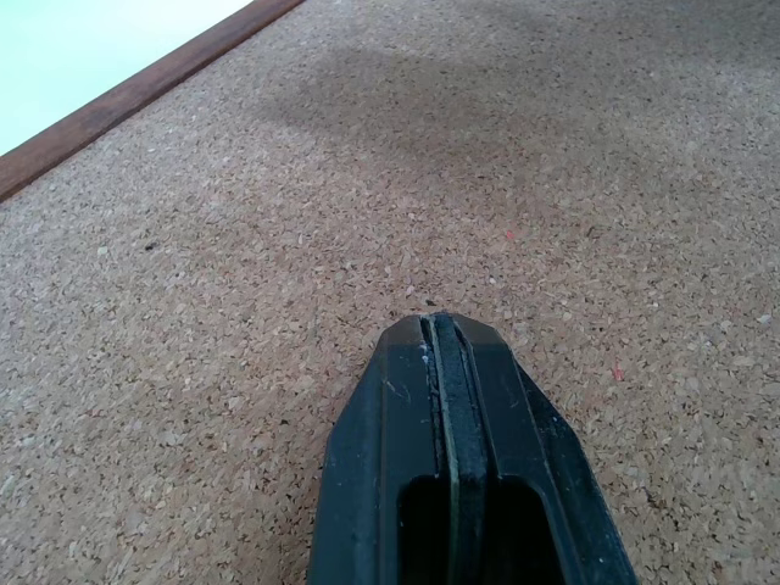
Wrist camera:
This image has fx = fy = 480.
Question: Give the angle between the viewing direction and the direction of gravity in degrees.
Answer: 36

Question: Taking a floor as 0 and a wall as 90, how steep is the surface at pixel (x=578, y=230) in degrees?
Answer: 0

